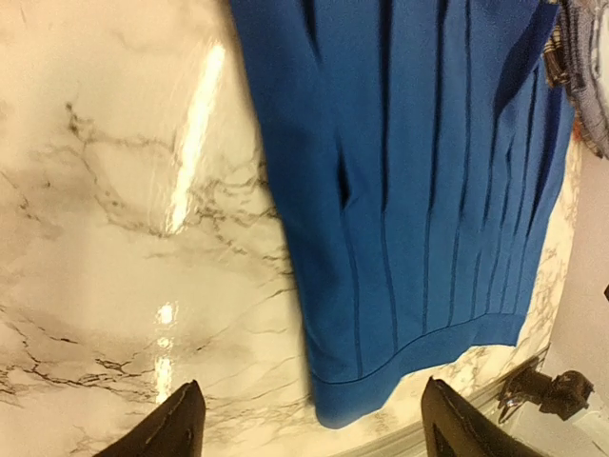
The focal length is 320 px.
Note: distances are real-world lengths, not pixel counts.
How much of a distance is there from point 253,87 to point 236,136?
2.6 cm

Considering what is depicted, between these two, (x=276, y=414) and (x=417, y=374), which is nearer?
(x=276, y=414)

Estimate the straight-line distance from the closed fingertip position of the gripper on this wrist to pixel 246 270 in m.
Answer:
0.086

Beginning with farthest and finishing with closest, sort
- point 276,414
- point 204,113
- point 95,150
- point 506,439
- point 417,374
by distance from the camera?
point 417,374 > point 276,414 > point 204,113 > point 95,150 > point 506,439

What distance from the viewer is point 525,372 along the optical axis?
1.570ft

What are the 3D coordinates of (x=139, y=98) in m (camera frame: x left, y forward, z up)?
(0.076, 0.121, 0.061)

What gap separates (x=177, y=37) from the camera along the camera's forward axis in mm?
123

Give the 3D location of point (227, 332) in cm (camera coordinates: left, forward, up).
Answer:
(4.4, 16.3, -5.2)

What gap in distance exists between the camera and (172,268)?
0.468 feet

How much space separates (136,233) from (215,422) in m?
0.121

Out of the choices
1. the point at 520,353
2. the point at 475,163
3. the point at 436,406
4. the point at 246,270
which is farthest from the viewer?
the point at 520,353

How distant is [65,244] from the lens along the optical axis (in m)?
0.113

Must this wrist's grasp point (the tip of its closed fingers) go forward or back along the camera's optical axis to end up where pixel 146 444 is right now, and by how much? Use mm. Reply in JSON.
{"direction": "back", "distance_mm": 36}

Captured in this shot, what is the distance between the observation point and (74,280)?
11.7 centimetres

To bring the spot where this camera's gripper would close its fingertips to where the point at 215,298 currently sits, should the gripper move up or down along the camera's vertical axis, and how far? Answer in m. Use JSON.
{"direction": "up", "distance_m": 0.021}

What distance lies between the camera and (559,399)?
15.62 inches

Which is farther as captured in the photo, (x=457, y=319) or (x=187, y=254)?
(x=457, y=319)

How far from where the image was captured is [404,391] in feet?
0.869

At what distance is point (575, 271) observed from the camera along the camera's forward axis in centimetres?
57.1

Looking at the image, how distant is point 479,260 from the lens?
0.279m

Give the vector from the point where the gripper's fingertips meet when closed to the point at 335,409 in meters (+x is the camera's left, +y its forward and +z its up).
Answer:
(-0.015, 0.096, -0.061)

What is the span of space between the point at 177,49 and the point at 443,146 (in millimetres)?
190

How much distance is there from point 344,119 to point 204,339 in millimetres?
141

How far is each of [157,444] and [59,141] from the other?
0.123 m

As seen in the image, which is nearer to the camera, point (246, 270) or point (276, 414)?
point (246, 270)

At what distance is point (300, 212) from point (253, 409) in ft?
0.414

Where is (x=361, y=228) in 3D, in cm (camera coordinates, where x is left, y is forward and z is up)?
(-3.0, 18.8, 0.4)
